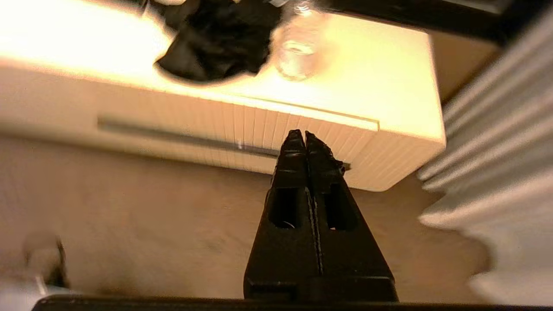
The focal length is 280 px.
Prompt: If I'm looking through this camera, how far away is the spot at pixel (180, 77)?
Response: 508 millimetres

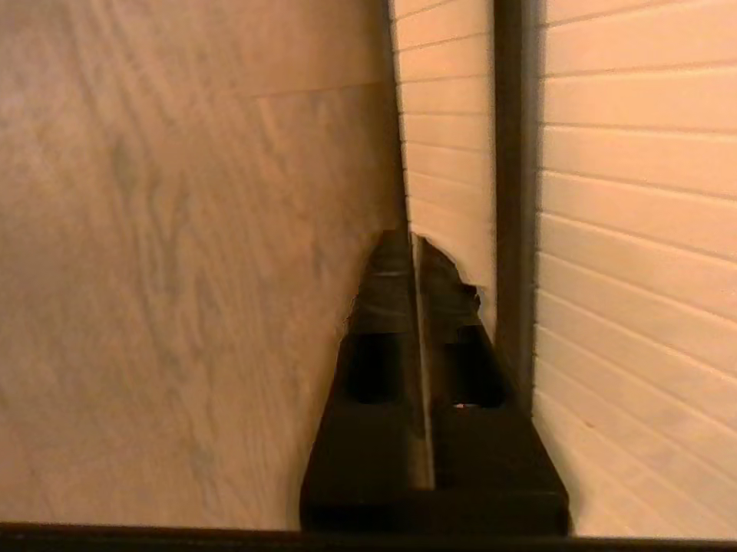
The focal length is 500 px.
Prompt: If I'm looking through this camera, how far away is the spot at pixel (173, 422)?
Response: 499 millimetres

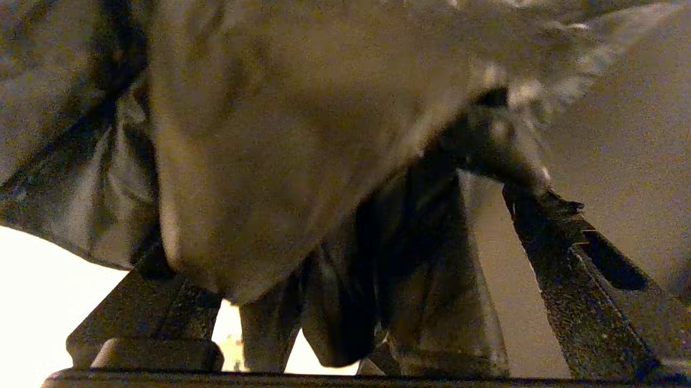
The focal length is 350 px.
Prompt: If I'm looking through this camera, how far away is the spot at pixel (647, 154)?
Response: 320 millimetres

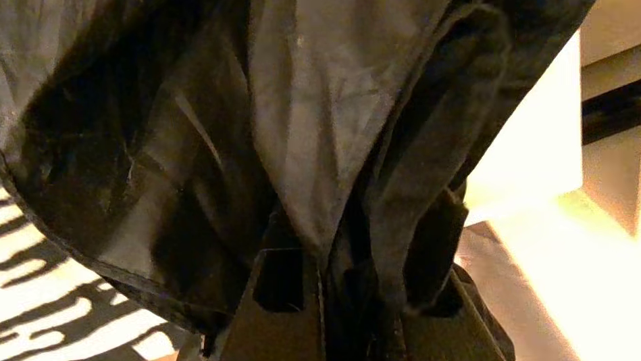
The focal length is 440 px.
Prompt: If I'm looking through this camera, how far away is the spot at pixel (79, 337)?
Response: 786 millimetres

